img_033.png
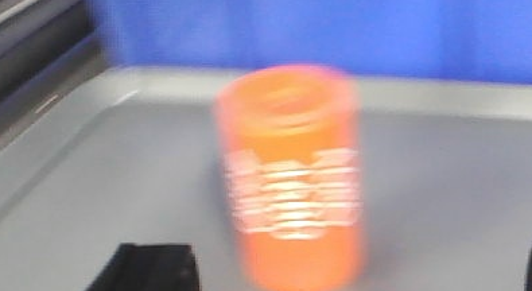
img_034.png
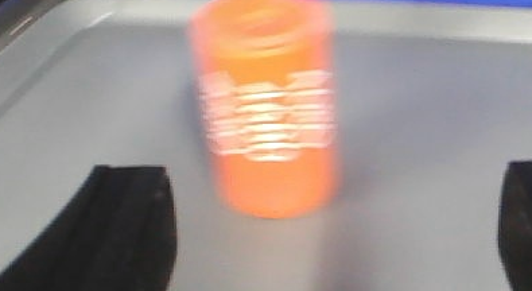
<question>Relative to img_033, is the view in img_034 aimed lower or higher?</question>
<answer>Lower.</answer>
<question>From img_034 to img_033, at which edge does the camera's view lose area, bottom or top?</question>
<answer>Bottom.</answer>
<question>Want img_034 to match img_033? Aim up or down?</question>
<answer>Up.</answer>
